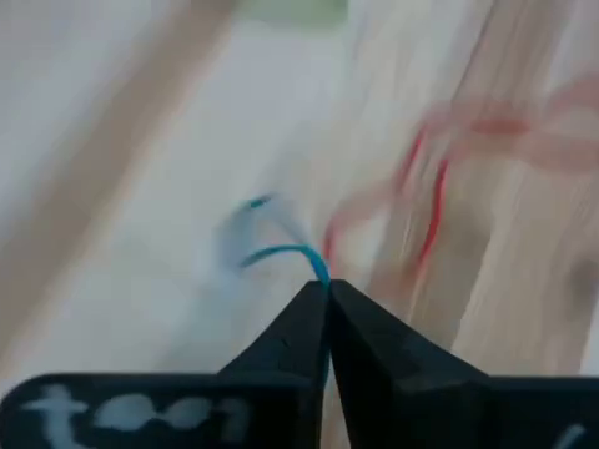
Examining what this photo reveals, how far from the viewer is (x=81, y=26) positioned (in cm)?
17.3

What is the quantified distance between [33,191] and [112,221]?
34 mm

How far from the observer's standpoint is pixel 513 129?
0.169 meters

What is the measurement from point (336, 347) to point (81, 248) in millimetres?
106

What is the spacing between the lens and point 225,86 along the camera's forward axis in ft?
0.551

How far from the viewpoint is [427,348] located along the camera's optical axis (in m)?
0.068

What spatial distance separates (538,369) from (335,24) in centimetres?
16.0

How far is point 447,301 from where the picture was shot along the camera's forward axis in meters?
0.147

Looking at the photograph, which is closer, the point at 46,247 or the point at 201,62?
the point at 46,247

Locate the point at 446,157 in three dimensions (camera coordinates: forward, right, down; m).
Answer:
(0.164, 0.059, -0.027)

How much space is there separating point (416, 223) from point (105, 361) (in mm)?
122

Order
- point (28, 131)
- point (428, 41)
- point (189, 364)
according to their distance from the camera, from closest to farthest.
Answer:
point (189, 364)
point (28, 131)
point (428, 41)

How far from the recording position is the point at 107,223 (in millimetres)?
149

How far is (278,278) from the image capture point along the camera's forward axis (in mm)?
147

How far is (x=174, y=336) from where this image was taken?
139 millimetres

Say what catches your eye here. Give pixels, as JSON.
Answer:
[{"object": "thin teal band", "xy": [316, 262]}]

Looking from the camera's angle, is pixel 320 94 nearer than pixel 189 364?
No

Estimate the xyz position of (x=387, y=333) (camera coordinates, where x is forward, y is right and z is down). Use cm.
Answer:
(7.4, 1.6, 2.0)
